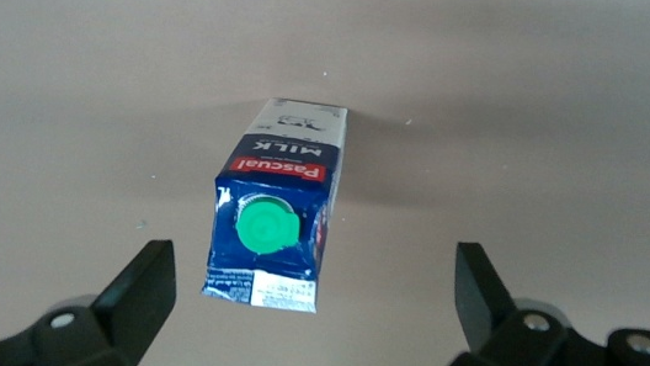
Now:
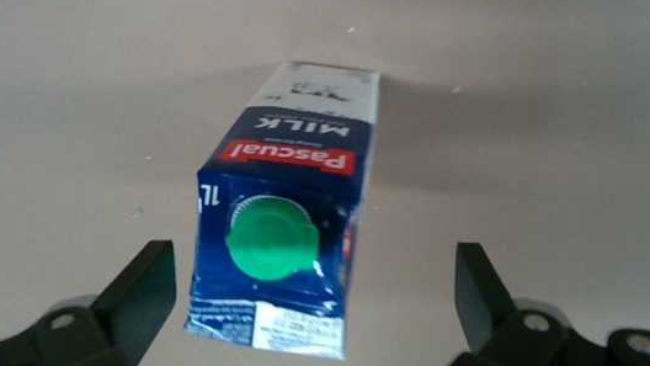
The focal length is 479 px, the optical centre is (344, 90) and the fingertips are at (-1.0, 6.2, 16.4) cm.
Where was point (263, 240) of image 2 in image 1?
[261, 225]
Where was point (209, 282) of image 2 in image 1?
[221, 256]
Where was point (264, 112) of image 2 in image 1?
[258, 138]
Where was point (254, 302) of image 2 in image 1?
[253, 271]
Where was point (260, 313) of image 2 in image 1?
[257, 279]
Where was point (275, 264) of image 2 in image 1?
[268, 242]
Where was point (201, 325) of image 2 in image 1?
[213, 290]
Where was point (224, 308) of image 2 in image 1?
[231, 276]
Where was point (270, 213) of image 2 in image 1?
[265, 207]
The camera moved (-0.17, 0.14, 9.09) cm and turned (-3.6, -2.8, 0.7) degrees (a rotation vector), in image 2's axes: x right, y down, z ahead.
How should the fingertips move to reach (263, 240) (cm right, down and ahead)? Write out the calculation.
In image 1: (261, 225)
Lens distortion: small
With the camera's turn undone = (261, 225) rotated by (3.6, 2.8, -0.7) degrees = (287, 193)
Parallax in y = 193 - 240 = -47 px
Pixels from centre = 193 - 90 = 103 px
Depth = (focal length · move down - pixels from centre · move ahead) / parallax = (479 · 0.14 - 103 · 9.09) / (-47) = (67.06 - 936.27) / (-47) = -869.21 / (-47) = 18.5 cm
Right of the camera = (x - centre x) · depth / focal length = (263 - 344) · 18.5 / 479 = -3.1 cm
Down from the camera = (y - centre y) · depth / focal length = (240 - 90) · 18.5 / 479 = 5.8 cm
From the fingertips = (right, down, depth) - fingertips = (-3.1, 5.8, 18.5) - (-1.0, 6.2, 16.4) = (-2.1, -0.4, 2.1) cm
Between the fingers? no
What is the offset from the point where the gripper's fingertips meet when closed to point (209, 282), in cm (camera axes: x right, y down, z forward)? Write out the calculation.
In image 1: (221, 256)
Lens distortion: small
With the camera's turn undone = (221, 256) rotated by (3.6, 2.8, -0.7) degrees = (250, 223)
Parallax in y = 223 - 282 = -59 px
Pixels from centre = 223 - 90 = 133 px
Depth = (focal length · move down - pixels from centre · move ahead) / parallax = (479 · 0.14 - 133 · 9.09) / (-59) = (67.06 - 1208.97) / (-59) = -1141.91 / (-59) = 19.4 cm
Right of the camera = (x - centre x) · depth / focal length = (209 - 344) · 19.4 / 479 = -5.5 cm
Down from the camera = (y - centre y) · depth / focal length = (282 - 90) · 19.4 / 479 = 7.8 cm
From the fingertips = (right, down, depth) - fingertips = (-5.5, 7.8, 19.4) - (-1.0, 6.2, 16.4) = (-4.5, 1.6, 3.0) cm
Between the fingers? no
